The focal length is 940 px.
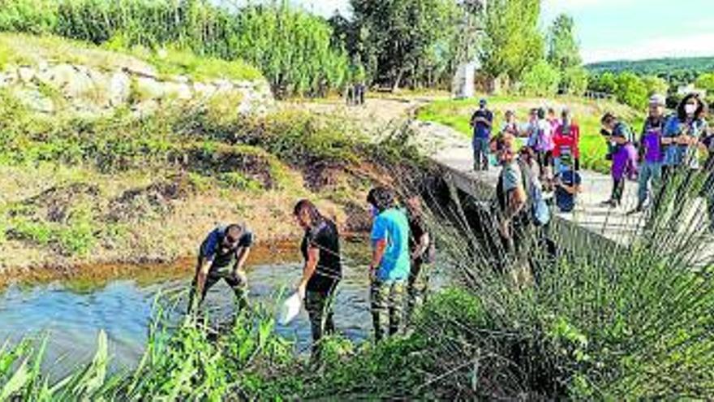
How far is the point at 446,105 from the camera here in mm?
36469

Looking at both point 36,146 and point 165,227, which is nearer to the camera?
point 165,227

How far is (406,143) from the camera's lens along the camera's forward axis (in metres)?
22.3

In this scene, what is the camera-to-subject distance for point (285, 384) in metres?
6.31

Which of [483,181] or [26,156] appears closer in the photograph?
[483,181]

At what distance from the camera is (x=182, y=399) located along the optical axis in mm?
5566

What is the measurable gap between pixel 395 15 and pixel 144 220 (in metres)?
33.7

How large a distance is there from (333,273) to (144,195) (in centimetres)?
1036

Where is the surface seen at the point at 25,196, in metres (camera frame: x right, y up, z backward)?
(-6.23, 0.08, -17.66)

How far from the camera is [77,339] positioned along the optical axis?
1077 cm

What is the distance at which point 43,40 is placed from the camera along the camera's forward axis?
26.6m

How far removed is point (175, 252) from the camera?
16016 millimetres

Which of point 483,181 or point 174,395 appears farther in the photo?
point 483,181

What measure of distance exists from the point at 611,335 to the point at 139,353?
6413 millimetres

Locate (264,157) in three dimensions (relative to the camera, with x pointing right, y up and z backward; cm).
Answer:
(-203, 94, -2056)

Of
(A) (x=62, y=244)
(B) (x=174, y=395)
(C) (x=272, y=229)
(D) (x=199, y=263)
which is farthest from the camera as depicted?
(C) (x=272, y=229)

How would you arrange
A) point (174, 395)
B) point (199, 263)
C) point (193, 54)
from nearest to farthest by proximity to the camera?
point (174, 395), point (199, 263), point (193, 54)

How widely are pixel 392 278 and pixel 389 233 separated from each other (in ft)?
1.30

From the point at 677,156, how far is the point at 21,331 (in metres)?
7.74

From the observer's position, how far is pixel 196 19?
3744 centimetres

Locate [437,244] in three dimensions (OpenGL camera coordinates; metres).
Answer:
(0.52, -0.28, -6.04)

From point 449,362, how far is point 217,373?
4.74 feet

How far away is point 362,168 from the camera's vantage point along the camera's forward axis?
6.18 m
